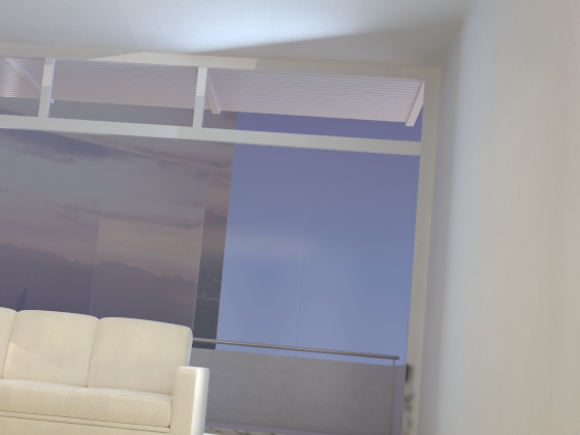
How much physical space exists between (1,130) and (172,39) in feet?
20.0

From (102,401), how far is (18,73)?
17.7 ft

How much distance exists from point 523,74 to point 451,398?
251cm

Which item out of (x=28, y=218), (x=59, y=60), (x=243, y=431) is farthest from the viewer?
(x=28, y=218)

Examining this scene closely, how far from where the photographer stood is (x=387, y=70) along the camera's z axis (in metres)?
8.91

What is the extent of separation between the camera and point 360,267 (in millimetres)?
8627

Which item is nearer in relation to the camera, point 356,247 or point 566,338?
point 566,338

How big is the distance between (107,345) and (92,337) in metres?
0.14

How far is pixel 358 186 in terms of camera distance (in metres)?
8.76

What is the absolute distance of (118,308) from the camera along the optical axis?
859 centimetres

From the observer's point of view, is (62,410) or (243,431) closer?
(62,410)

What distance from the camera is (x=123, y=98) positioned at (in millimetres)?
10305

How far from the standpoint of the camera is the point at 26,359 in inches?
233

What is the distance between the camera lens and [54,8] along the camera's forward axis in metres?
8.03

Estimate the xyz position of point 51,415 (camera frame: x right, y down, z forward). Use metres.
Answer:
(-1.42, 1.18, 5.32)

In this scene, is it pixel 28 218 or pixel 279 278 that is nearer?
pixel 279 278

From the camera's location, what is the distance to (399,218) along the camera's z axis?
870 centimetres

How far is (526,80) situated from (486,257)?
1.19m

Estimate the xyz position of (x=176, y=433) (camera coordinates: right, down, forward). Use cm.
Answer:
(-66, 127, 529)

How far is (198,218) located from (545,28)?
467 cm

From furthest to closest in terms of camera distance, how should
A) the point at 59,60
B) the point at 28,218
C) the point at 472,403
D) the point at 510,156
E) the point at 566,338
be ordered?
the point at 28,218 → the point at 59,60 → the point at 472,403 → the point at 510,156 → the point at 566,338

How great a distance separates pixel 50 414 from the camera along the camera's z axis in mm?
5325

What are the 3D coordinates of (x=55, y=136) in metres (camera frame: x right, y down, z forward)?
(-3.71, -1.27, 14.28)
